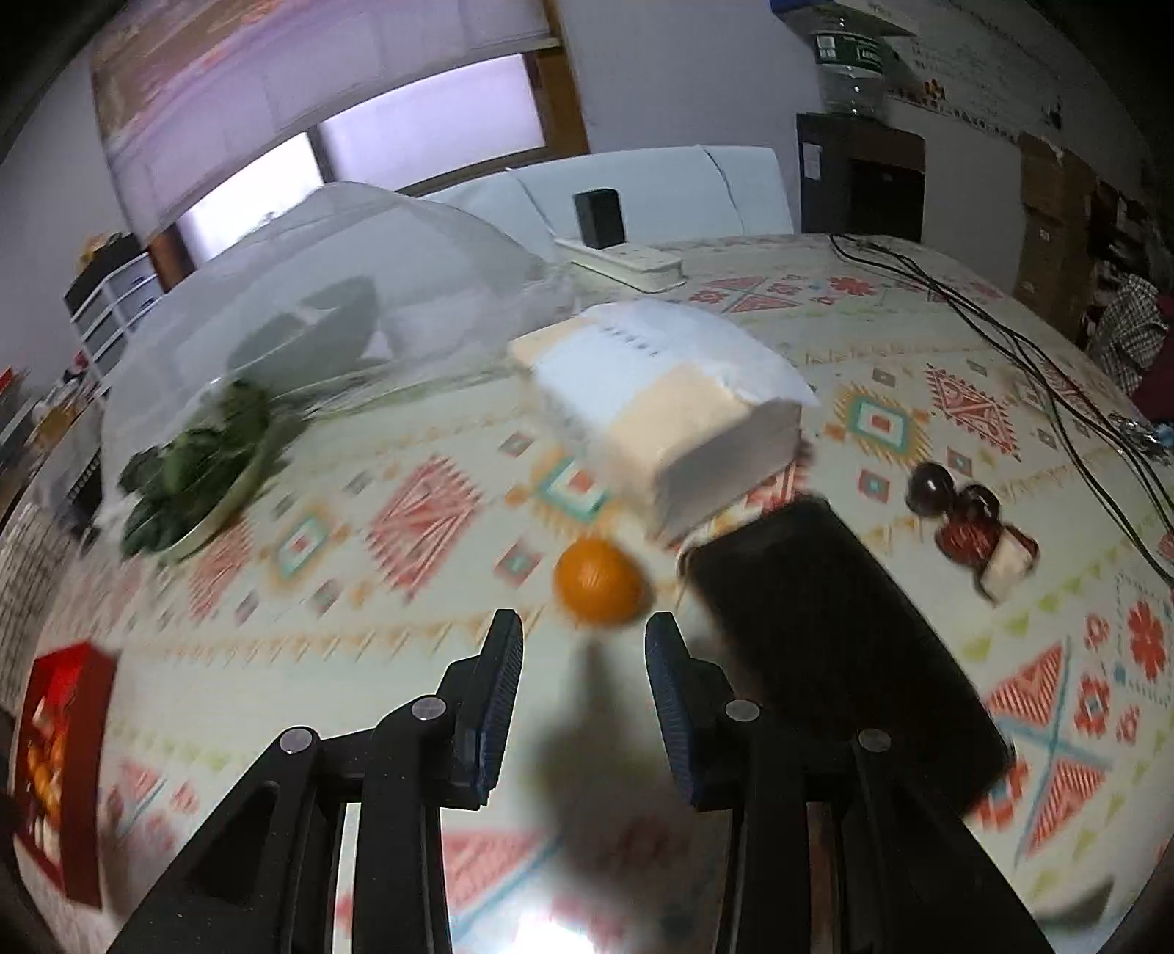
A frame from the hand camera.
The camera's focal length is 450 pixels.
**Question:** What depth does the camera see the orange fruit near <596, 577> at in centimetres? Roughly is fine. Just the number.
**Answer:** 16

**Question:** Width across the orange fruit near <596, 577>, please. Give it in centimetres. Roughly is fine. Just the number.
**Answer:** 4

